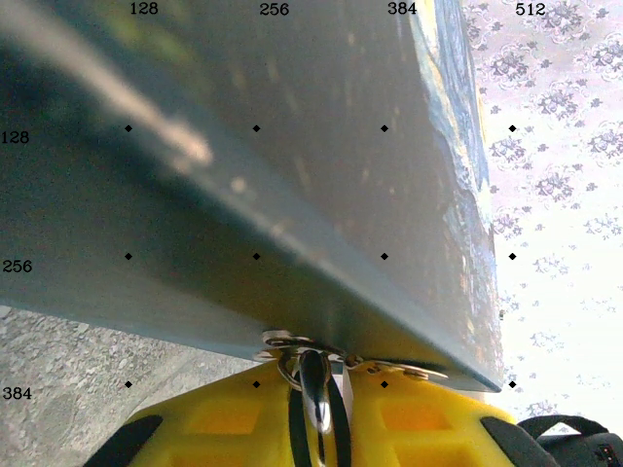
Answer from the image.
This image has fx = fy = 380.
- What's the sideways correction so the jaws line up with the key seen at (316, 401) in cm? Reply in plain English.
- My estimate is 0.1cm to the left.
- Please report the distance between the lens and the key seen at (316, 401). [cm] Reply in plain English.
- The key seen at (316, 401) sits about 6.4cm away.
